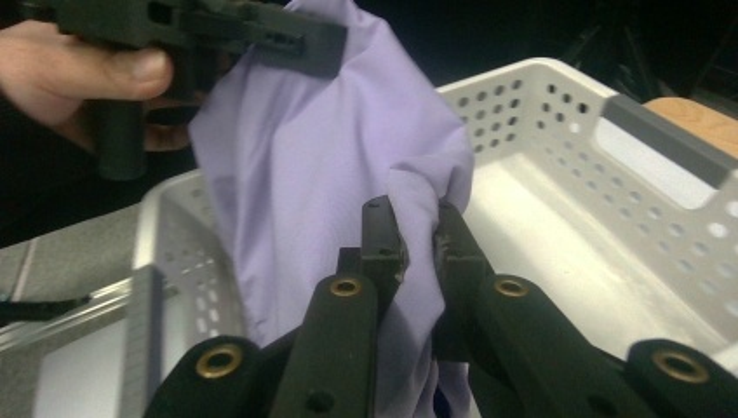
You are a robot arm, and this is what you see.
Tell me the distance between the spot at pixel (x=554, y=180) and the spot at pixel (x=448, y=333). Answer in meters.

0.253 m

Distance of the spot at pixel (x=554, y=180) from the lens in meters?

0.296 m

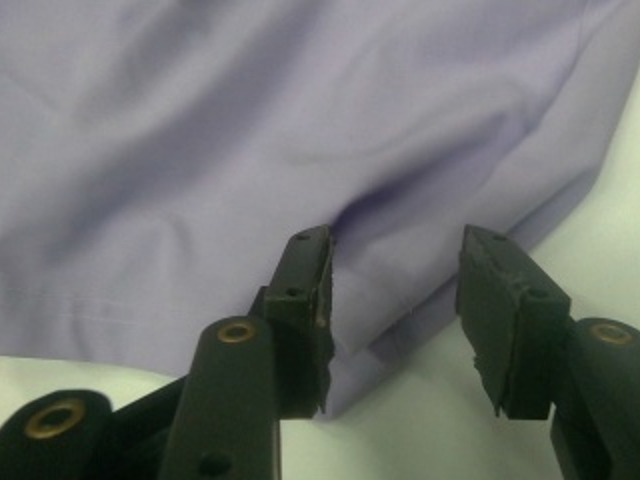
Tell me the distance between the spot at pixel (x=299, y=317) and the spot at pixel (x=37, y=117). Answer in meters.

0.208 m

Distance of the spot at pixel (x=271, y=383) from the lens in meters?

0.062 m

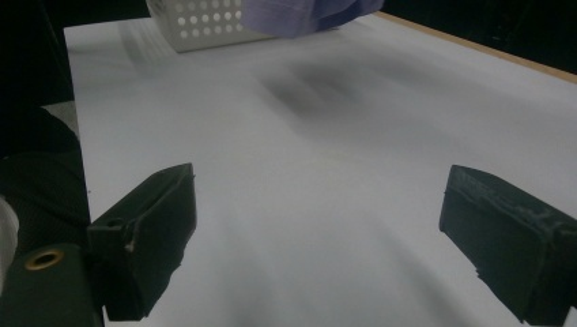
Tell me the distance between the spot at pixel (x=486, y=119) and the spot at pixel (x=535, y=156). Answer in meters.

0.057 m

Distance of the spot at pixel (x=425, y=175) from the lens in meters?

0.221 m

